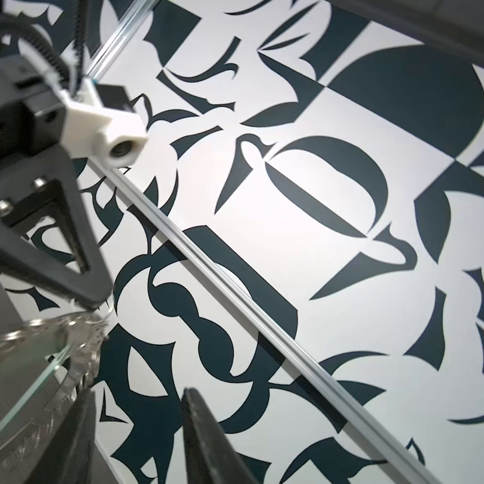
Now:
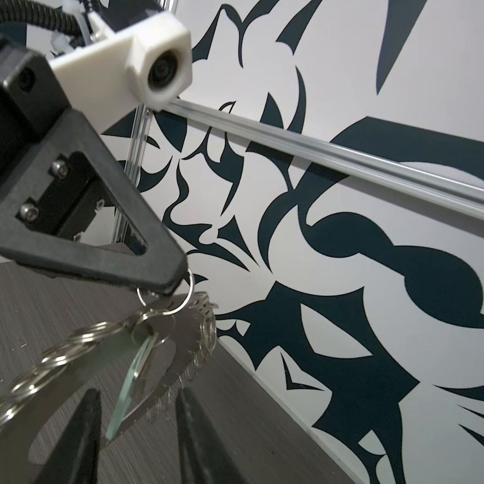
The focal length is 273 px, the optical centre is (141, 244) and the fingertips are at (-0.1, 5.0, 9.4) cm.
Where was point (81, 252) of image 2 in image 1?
[42, 258]
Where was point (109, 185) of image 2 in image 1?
[73, 214]
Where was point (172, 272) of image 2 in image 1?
[104, 294]
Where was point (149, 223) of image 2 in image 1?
[95, 252]
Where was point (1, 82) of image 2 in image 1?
[34, 110]
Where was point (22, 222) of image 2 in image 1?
out of view
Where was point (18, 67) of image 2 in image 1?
[51, 108]
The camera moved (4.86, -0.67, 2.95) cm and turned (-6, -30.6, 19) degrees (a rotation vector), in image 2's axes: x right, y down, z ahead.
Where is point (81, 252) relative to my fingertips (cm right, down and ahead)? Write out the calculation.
Match in image 1: (42, 258)
Lens distortion: small
Corrected for the turn = (42, 258) rotated by (6, 30.6, -19) degrees = (195, 235)
Parallax in x = 195 - 81 = 114 px
Pixels from centre = 195 - 141 = 54 px
Depth = (focal length * move right - pixels from centre * move ahead) / parallax = (273 * 4.86 - 54 * 2.95) / 114 = (1326.78 - 159.3) / 114 = 1167.48 / 114 = 10.2 cm
Right of the camera = (x - centre x) * depth / focal length = (81 - 141) * 10.2 / 273 = -2.2 cm
Down from the camera = (y - centre y) * depth / focal length = (252 - 244) * 10.2 / 273 = 0.3 cm
Offset = (right, down, depth) - fingertips = (-2.2, 0.3, 10.2) - (-0.1, 5.0, 9.4) = (-2.1, -4.7, 0.8) cm
Between the fingers? no
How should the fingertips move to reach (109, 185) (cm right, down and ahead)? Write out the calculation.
Match in image 1: (73, 214)
Lens distortion: small
Corrected for the turn = (73, 214) rotated by (6, 30.6, -19) degrees = (209, 184)
Parallax in x = 209 - 109 = 100 px
Pixels from centre = 209 - 141 = 68 px
Depth = (focal length * move right - pixels from centre * move ahead) / parallax = (273 * 4.86 - 68 * 2.95) / 100 = (1326.78 - 200.6) / 100 = 1126.18 / 100 = 11.3 cm
Right of the camera = (x - centre x) * depth / focal length = (109 - 141) * 11.3 / 273 = -1.3 cm
Down from the camera = (y - centre y) * depth / focal length = (185 - 244) * 11.3 / 273 = -2.4 cm
Offset = (right, down, depth) - fingertips = (-1.3, -2.4, 11.3) - (-0.1, 5.0, 9.4) = (-1.2, -7.4, 1.9) cm
Between the fingers? no
